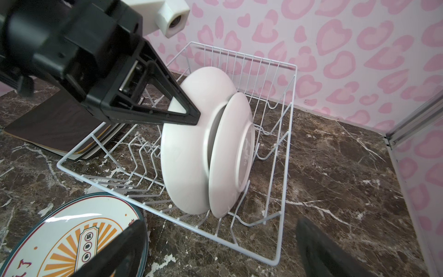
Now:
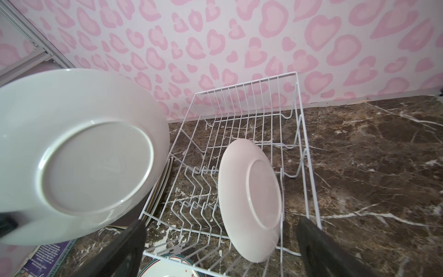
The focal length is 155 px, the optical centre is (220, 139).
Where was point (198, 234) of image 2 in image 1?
[150, 183]
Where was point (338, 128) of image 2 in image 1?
[310, 132]
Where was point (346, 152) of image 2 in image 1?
[310, 153]
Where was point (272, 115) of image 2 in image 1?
[259, 100]
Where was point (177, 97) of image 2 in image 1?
[167, 39]
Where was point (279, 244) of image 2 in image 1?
[232, 211]
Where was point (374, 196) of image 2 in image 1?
[321, 194]
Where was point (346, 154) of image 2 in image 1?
[310, 155]
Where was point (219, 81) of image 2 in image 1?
[220, 42]
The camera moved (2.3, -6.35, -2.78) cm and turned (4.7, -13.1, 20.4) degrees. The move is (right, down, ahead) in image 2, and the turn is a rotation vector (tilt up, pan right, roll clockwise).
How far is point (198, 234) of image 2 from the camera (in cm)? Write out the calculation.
Match in image 1: (150, 183)
Lens distortion: small, but non-square pixels can throw off triangulation
Depth ≈ 37.5 cm
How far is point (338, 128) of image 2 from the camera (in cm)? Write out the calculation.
Match in image 1: (310, 132)
Lens distortion: small
With the camera's turn undone = (310, 132) rotated by (-4.7, 13.1, -20.4) degrees = (356, 101)
Parallax in y = 101 − 128 = -27 px
Pixels from centre = 101 − 139 = -38 px
Depth = (focal length × move down − pixels from centre × move ahead) / parallax = (155 × (-6.35) − (-38) × (-2.78)) / (-27) = (-984.25 − 105.64) / (-27) = -1089.89 / (-27) = 40.4 cm
